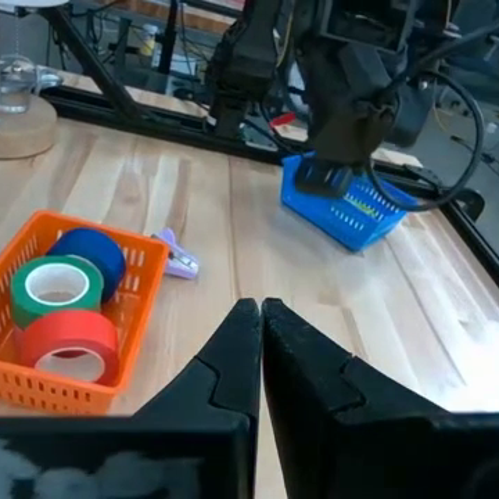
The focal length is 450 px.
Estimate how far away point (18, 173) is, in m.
0.497
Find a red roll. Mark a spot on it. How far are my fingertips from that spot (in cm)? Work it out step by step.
Where the fingertips would meet: pixel (271, 324), depth ≈ 10.9 cm
Red roll: pixel (69, 340), depth ≈ 26.8 cm
Ahead = object depth − fingertip depth = 26.8 − 10.9 = 15.9 cm
Right of the fingertips ≈ -10.4 cm
Down from the fingertips ≈ 3.7 cm
Straight-line distance = √(ahead² + right² + down²) = √(15.9² + (-10.4)² + 3.7²) = 19.4 cm
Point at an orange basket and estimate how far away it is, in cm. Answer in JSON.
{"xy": [51, 397], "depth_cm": 27.0}
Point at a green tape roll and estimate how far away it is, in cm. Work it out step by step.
Position in the image: (57, 282)
Edges: (13, 298), (100, 275)
Apparent size = √((100 − 13)² + (298 − 275)²) = 90 px
Real size ≈ 6.0 cm
Depth = focal length × real size / apparent size = 450 × 6.0 / 90 = 30.0 cm
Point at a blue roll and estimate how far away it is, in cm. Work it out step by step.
Position in the image: (82, 243)
Edges: (63, 233), (119, 280)
Apparent size = √((119 − 63)² + (280 − 233)²) = 73 px
Real size ≈ 5.7 cm
Depth = focal length × real size / apparent size = 450 × 5.7 / 73 = 35.1 cm
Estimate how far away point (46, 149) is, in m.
0.552
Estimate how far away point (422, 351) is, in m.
0.436
